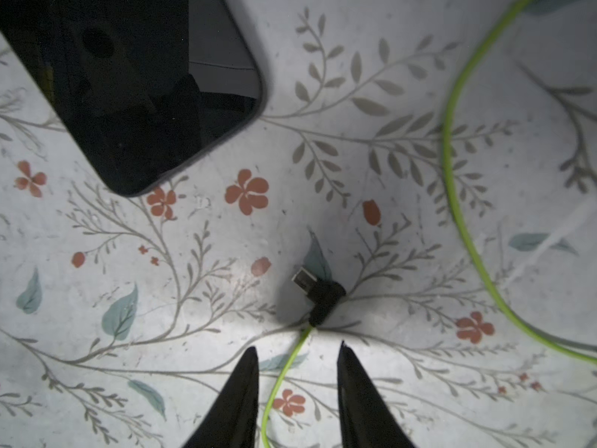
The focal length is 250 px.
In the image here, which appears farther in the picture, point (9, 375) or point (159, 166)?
point (9, 375)

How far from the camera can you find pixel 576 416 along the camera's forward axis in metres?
0.107

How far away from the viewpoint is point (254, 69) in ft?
0.270

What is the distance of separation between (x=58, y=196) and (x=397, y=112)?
0.138 m

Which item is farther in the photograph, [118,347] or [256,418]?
[118,347]

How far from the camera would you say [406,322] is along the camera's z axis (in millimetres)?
104

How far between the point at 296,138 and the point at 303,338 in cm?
7.8

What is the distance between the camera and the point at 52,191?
0.105 metres

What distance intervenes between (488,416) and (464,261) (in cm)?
7.1

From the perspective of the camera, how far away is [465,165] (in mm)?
87

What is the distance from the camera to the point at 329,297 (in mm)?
102

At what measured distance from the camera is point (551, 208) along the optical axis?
3.44 inches

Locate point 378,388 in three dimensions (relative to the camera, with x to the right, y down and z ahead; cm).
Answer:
(3.6, 6.9, 11.3)

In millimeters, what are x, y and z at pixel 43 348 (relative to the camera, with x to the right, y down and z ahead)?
(-127, 58, 127)

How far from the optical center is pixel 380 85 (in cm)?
8.3

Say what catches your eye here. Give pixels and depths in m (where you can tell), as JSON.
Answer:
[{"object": "thin green cable", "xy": [283, 372]}, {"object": "unplugged phone", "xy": [128, 89], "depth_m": 0.086}]

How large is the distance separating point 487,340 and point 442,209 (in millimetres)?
56
